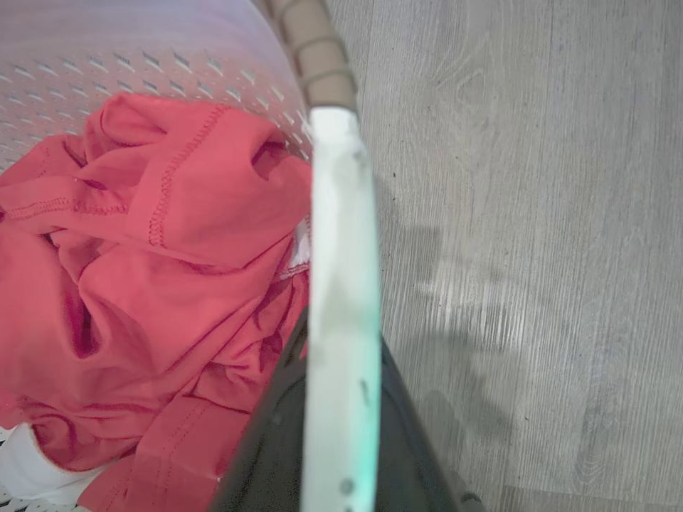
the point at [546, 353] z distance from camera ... 34.0 cm
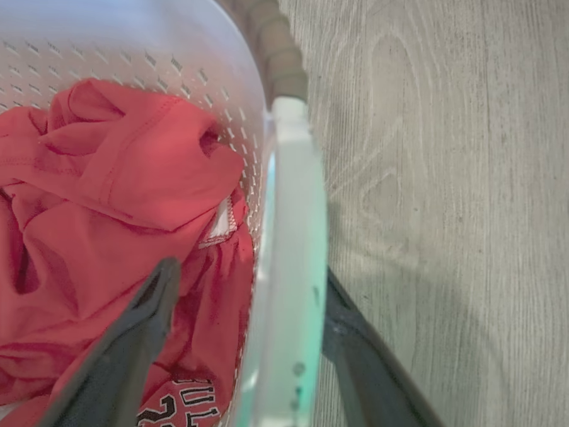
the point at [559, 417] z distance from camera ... 21.8 cm
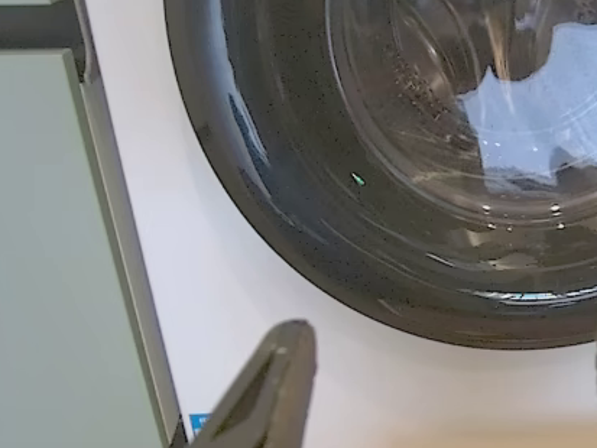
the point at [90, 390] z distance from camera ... 67.1 cm
